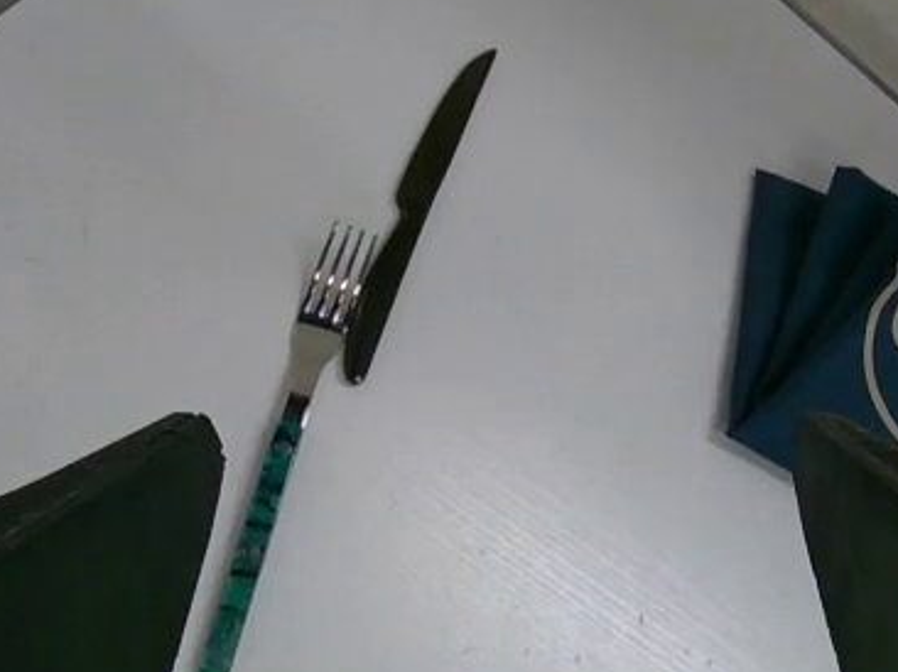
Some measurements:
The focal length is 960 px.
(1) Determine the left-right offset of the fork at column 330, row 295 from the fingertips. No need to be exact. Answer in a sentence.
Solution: In the left-right direction, the fork at column 330, row 295 is displaced from the claw by 9 cm to the left.
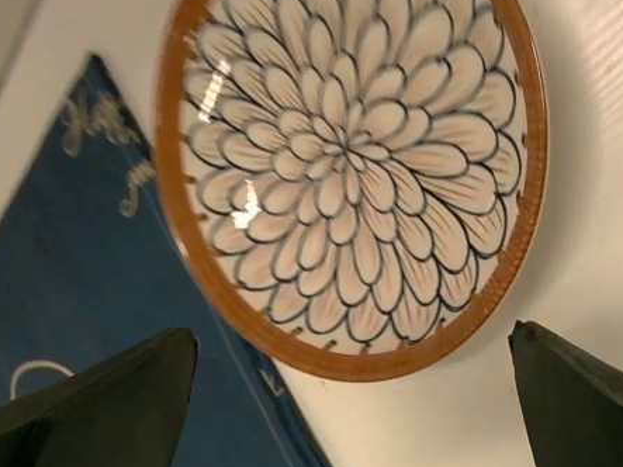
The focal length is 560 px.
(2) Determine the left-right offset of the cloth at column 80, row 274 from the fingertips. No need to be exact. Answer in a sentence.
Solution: In the left-right direction, the cloth at column 80, row 274 is displaced from the claw by 22 cm to the left.
